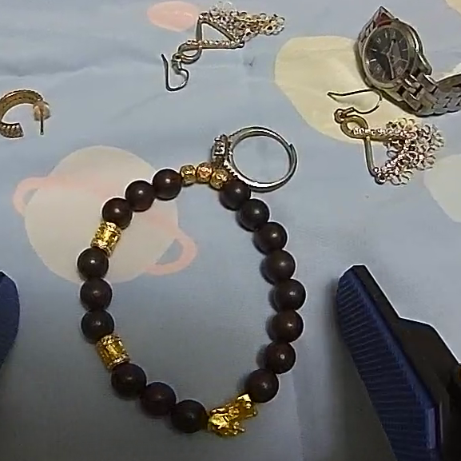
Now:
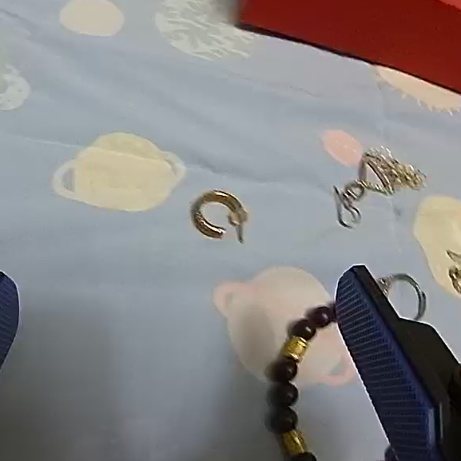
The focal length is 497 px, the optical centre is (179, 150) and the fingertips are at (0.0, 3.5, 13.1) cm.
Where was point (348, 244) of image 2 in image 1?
[180, 111]
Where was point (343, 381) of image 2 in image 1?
[176, 269]
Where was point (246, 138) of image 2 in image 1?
[57, 35]
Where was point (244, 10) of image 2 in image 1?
out of view
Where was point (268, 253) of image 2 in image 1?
[74, 138]
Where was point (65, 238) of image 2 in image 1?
out of view
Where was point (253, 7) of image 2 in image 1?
out of view
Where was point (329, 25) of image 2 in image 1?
out of view
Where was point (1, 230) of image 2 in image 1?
out of view
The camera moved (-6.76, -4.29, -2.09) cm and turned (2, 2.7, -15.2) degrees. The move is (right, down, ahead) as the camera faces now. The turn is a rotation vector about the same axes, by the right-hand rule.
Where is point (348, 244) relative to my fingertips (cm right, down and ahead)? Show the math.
Same point in image 1: (180, 111)
Lens distortion: noticeable, but triangulation still works here
Without the rotation = (180, 111) rotated by (-2, -2.7, 15.2) degrees = (165, 127)
Disparity in x = 165 - 348 = -183 px
Pixels from centre = 165 - 179 = -14 px
Depth = (focal length · move right - pixels from centre · move ahead) / disparity = (497 · (-6.76) - (-14) · (-2.09)) / (-183) = (-3359.72 - 29.26) / (-183) = -3388.98 / (-183) = 18.5 cm
Right of the camera ≈ 6.7 cm
Down from the camera ≈ 3.7 cm
Offset = (right, down, depth) - fingertips = (6.7, 3.7, 18.5) - (0.0, 3.5, 13.1) = (6.7, 0.2, 5.4) cm
Between the fingers? no
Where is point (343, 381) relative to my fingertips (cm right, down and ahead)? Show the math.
Same point in image 1: (176, 269)
Lens distortion: too large to triangulate
Depth ≈ 14.3 cm
Right of the camera ≈ 5.3 cm
Down from the camera ≈ 7.5 cm
Offset = (right, down, depth) - fingertips = (5.3, 7.5, 14.3) - (0.0, 3.5, 13.1) = (5.3, 4.0, 1.2) cm
Between the fingers? no
